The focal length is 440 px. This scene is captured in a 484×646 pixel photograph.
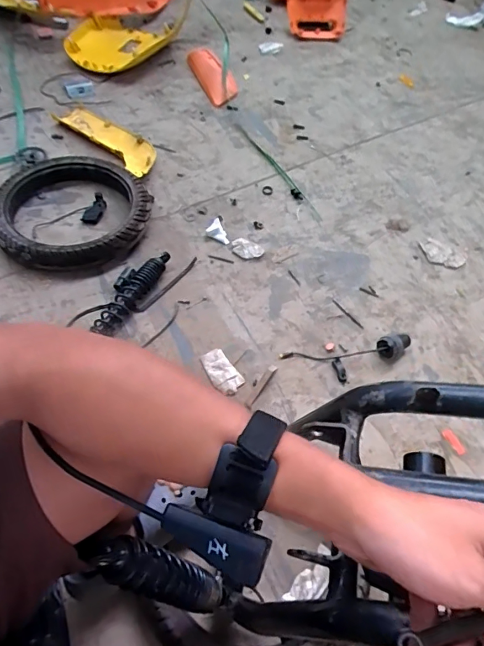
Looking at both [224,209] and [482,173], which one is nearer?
[224,209]

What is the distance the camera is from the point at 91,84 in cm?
122.0

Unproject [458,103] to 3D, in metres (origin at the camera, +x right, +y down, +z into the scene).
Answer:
(0.746, -0.757, 1.533)

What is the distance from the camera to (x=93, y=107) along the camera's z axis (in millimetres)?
1214

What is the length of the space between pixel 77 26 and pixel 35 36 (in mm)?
126

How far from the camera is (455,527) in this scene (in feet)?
0.805

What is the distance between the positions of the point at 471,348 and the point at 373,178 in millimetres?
551

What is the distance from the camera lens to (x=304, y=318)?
99.5 cm

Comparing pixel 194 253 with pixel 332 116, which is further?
pixel 332 116

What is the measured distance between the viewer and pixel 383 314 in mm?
1015

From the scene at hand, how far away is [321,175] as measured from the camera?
1.243m

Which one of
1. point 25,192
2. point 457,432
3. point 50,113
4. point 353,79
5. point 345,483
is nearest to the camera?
point 345,483

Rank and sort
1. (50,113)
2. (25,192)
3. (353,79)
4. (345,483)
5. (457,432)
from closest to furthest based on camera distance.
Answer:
(345,483) < (457,432) < (25,192) < (50,113) < (353,79)

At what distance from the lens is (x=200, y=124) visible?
1261mm

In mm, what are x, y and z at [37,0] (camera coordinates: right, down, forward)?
(-554, -871, 1203)

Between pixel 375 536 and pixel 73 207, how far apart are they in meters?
1.015

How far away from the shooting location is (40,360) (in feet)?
0.881

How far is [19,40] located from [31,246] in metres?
0.757

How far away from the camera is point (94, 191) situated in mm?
1086

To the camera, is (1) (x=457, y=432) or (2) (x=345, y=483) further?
(1) (x=457, y=432)

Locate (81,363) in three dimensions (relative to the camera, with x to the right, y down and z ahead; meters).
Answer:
(-0.098, 0.024, 0.272)

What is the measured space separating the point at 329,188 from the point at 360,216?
12.1 centimetres

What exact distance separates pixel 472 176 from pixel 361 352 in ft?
2.447
